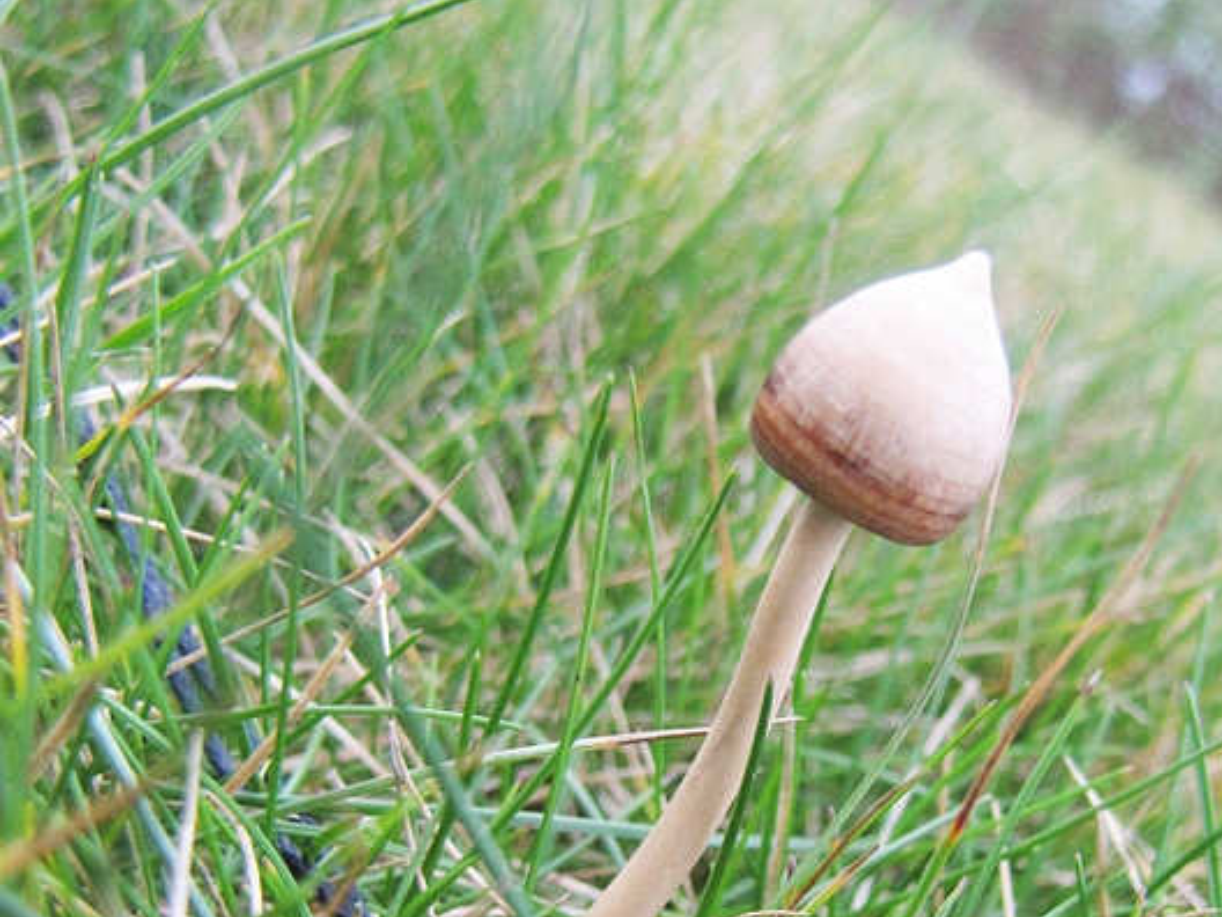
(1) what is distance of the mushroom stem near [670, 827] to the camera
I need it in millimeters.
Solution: The mushroom stem near [670, 827] lies at roughly 86mm from the camera.
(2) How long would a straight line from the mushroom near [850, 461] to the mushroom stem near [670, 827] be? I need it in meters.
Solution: A string stretched from the mushroom near [850, 461] to the mushroom stem near [670, 827] would measure 0.021m.
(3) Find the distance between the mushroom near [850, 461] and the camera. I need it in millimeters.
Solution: From the lens, the mushroom near [850, 461] is about 79mm away.
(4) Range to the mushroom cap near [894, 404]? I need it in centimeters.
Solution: The depth of the mushroom cap near [894, 404] is 7.9cm.
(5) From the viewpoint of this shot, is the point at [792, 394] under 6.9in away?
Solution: yes
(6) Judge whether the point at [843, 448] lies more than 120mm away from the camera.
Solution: no
